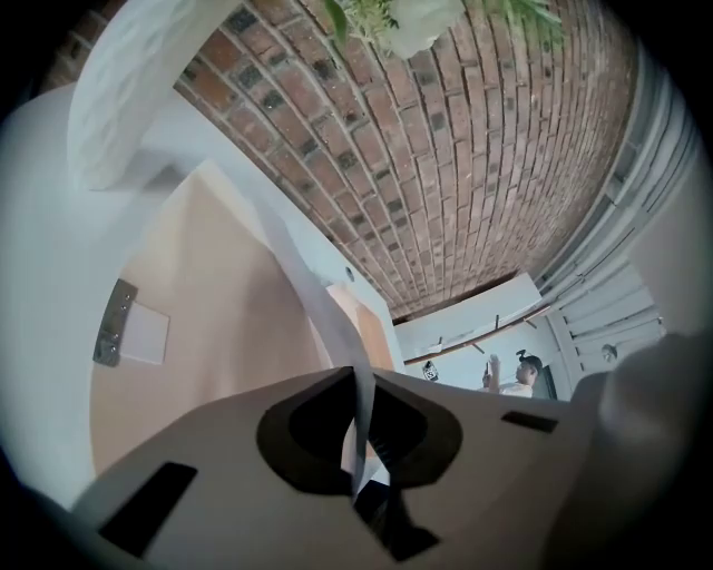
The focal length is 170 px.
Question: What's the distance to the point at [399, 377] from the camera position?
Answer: about 0.086 m

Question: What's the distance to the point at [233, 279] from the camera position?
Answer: about 0.172 m

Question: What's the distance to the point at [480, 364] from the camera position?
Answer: about 1.399 m

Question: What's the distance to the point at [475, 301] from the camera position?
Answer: about 1.203 m

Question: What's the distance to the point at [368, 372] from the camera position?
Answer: about 0.095 m

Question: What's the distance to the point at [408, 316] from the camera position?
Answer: about 1.461 m

